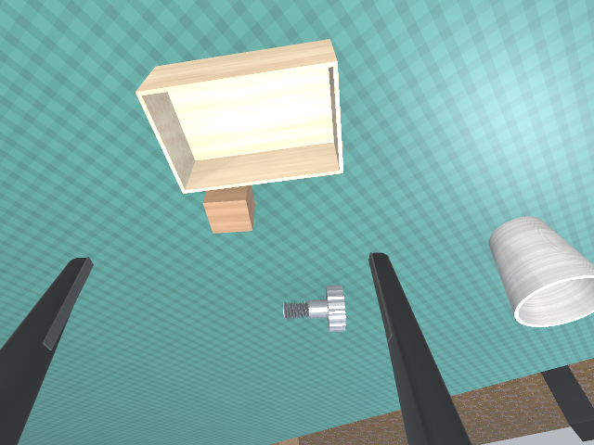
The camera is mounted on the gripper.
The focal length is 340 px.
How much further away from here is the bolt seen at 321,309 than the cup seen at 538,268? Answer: about 0.088 m
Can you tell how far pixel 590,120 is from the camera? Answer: about 0.251 m
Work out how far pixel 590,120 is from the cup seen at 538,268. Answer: about 0.115 m
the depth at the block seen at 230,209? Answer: about 0.257 m
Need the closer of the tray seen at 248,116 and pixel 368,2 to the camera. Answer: pixel 368,2
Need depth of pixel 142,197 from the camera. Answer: about 0.289 m
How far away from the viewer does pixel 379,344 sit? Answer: about 0.477 m
